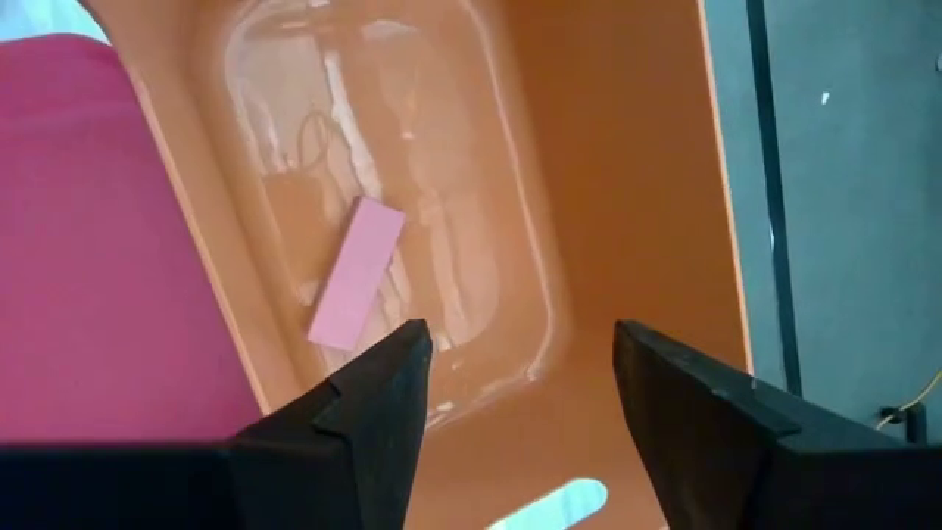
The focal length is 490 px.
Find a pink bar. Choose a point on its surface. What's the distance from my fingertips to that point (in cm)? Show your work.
Where the fingertips would meet: pixel (518, 349), depth: about 10.9 cm
Pink bar: pixel (356, 276), depth: about 23.7 cm
Ahead = object depth - fingertip depth = 23.7 - 10.9 = 12.8 cm
Right of the fingertips: about -6.6 cm
Down from the fingertips: about -1.4 cm
Straight-line distance = sqrt(ahead^2 + right^2 + down^2) = sqrt(12.8^2 + (-6.6)^2 + (-1.4)^2) = 14.5 cm
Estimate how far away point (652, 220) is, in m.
0.22
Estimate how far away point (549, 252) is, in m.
0.29
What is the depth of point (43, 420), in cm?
21.2
